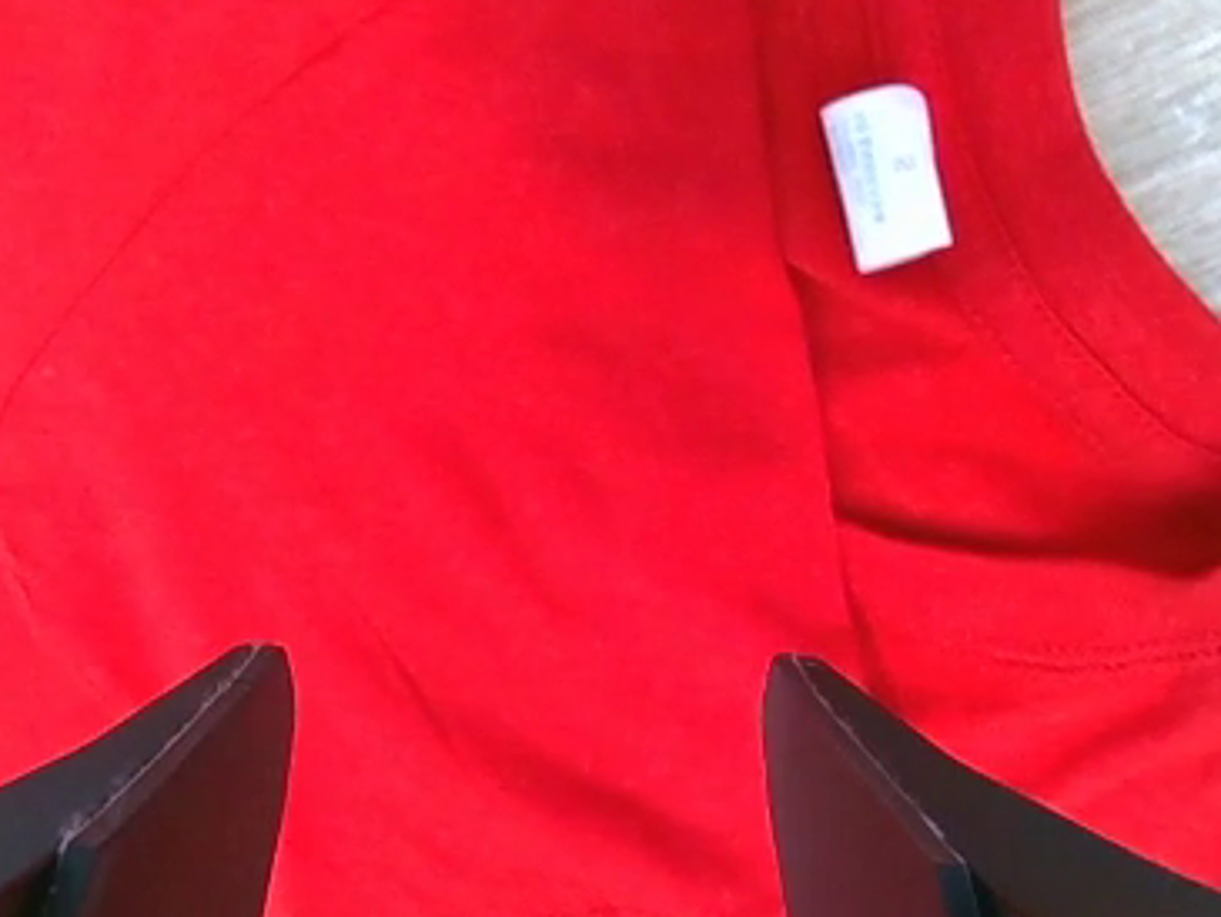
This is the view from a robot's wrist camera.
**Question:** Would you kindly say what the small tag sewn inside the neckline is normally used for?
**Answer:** Showing size or care information

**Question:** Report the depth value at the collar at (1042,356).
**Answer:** 0.202 m

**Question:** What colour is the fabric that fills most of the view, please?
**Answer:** Bright red

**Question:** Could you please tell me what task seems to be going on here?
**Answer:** The gripper seems to be positioned over a garment, perhaps to pick it up or fold it.

